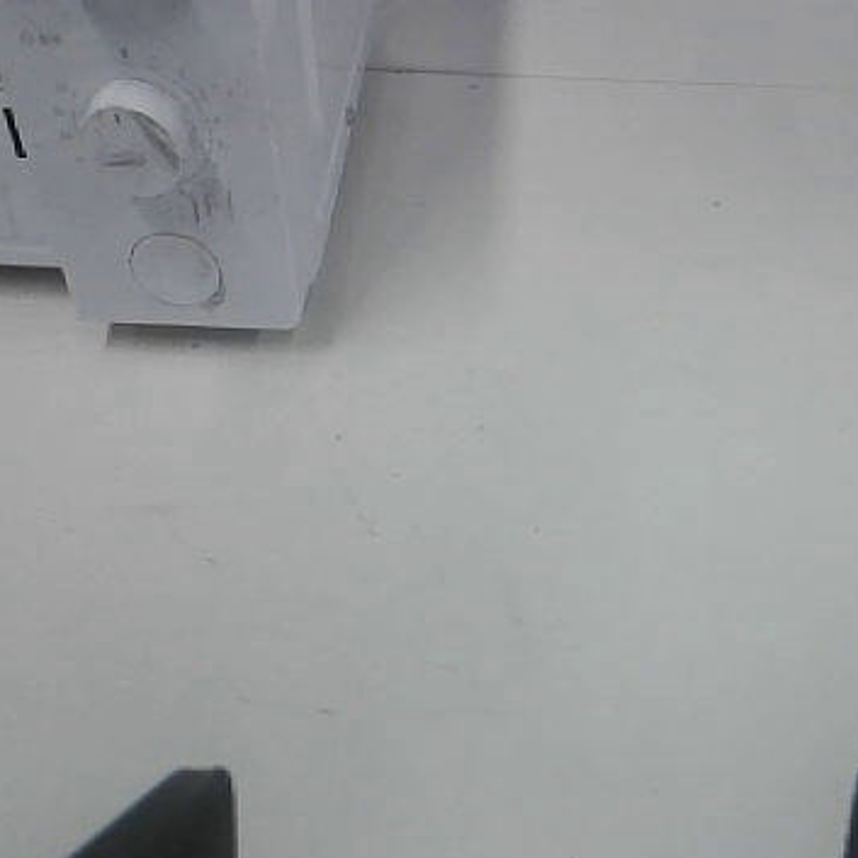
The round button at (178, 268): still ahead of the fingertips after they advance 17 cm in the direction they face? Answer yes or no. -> yes
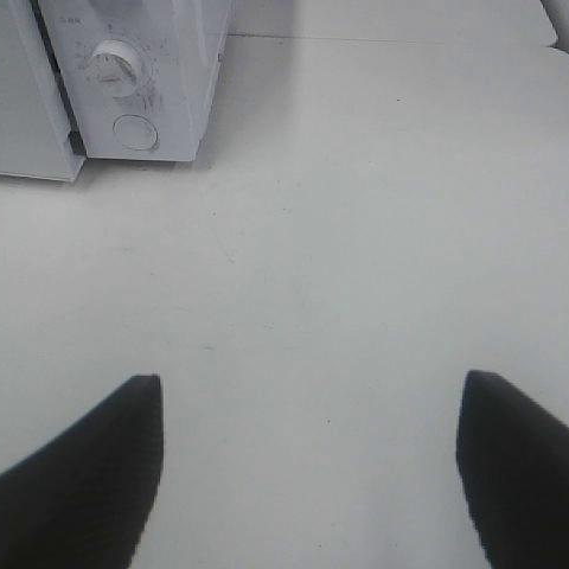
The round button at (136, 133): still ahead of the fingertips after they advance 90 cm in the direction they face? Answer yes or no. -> no
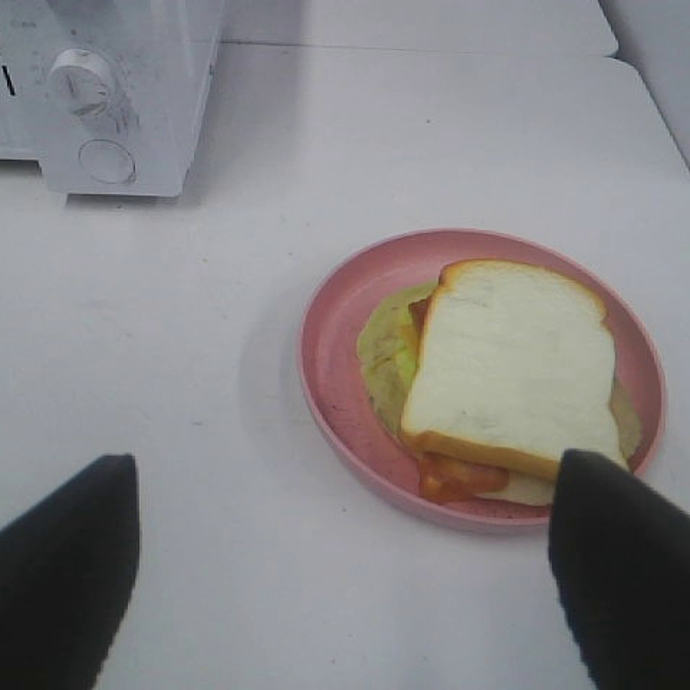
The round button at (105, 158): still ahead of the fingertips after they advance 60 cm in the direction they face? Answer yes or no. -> no
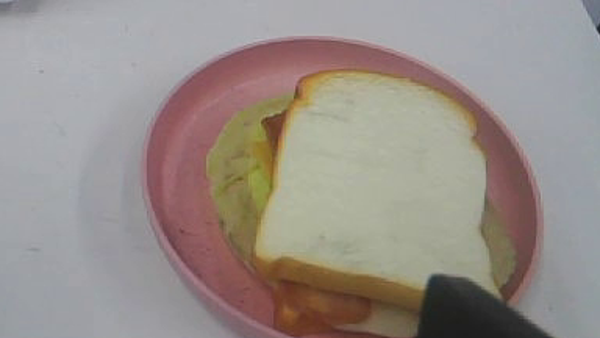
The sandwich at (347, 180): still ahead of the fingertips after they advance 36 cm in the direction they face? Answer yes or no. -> no
